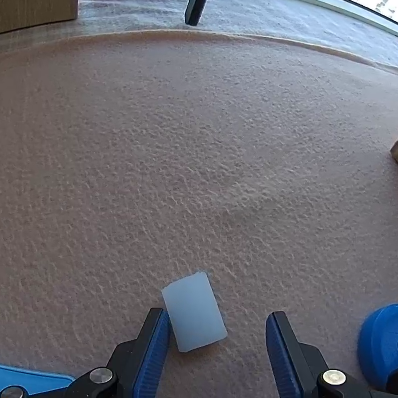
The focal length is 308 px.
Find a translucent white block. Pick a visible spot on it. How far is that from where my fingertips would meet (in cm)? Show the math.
Where the fingertips would meet: at (216, 316), depth: about 13.1 cm
Translucent white block: at (194, 313), depth: about 11.9 cm
Forward = object depth - fingertip depth = 11.9 - 13.1 = -1.2 cm
Right of the fingertips: about -0.9 cm
Down from the fingertips: about -0.4 cm
Straight-line distance = sqrt(forward^2 + right^2 + down^2) = sqrt((-1.2)^2 + (-0.9)^2 + (-0.4)^2) = 1.6 cm
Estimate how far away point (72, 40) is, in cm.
19.5
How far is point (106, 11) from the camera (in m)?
0.232
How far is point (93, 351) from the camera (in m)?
0.114
